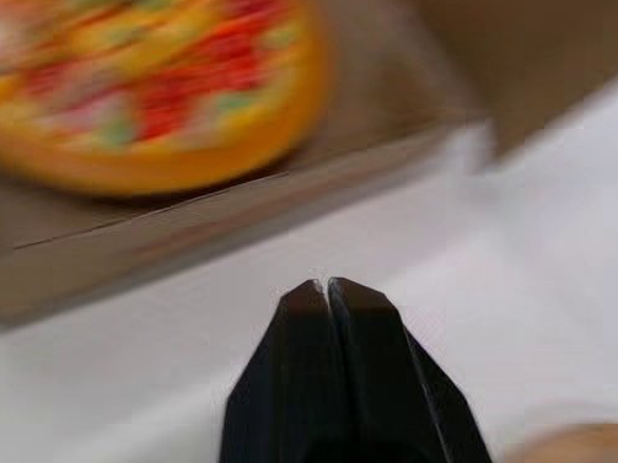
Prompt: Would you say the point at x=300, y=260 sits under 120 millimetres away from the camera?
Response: No

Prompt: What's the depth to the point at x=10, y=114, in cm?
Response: I'd estimate 15.2 centimetres.

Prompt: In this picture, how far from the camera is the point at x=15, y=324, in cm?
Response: 15.7 centimetres, roughly.

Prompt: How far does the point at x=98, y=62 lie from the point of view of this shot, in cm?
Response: It's 17.0 centimetres away.

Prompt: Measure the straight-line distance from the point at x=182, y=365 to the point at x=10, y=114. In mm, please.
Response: 102 millimetres or so.

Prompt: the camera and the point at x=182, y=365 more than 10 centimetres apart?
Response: Yes

